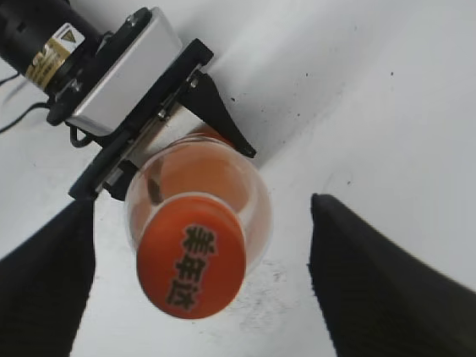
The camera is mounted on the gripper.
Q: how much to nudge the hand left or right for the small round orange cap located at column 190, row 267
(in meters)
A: Left 0.004m.
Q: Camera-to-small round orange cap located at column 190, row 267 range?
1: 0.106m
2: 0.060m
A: 1
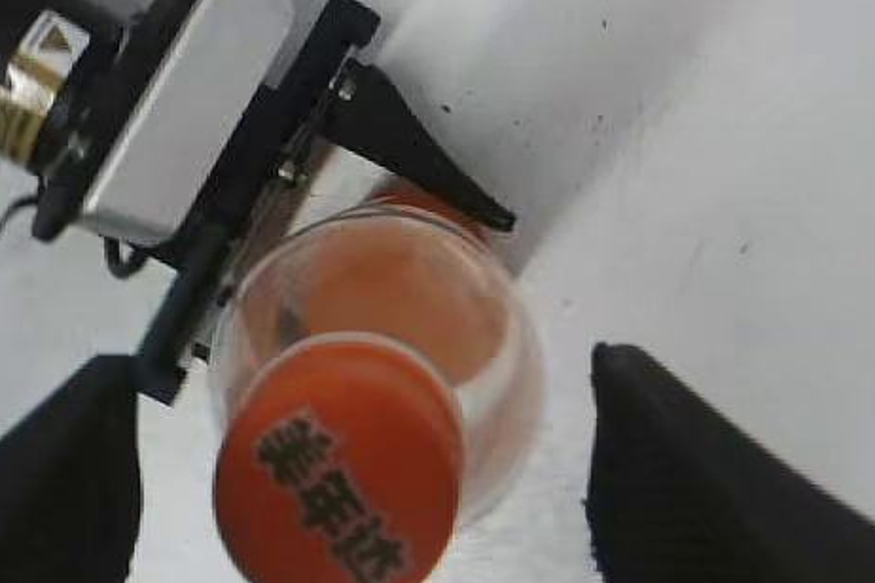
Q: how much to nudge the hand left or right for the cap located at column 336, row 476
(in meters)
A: Left 0.004m.
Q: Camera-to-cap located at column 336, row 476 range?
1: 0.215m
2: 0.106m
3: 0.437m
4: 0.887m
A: 2
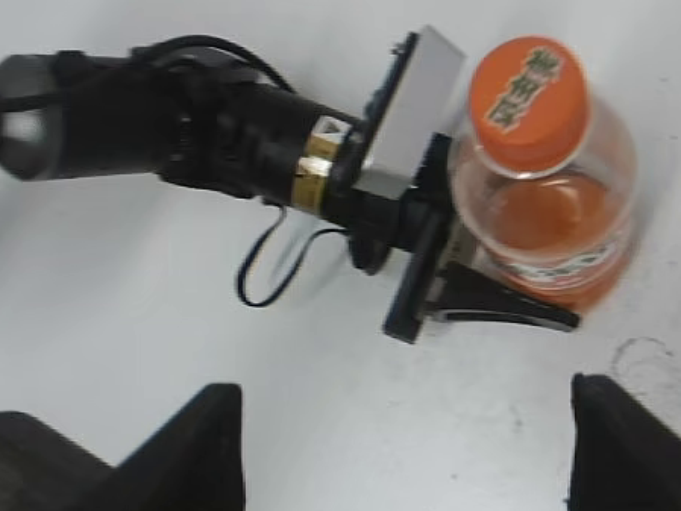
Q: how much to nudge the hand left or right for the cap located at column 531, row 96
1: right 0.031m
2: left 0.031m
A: 1
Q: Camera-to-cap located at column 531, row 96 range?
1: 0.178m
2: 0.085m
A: 1
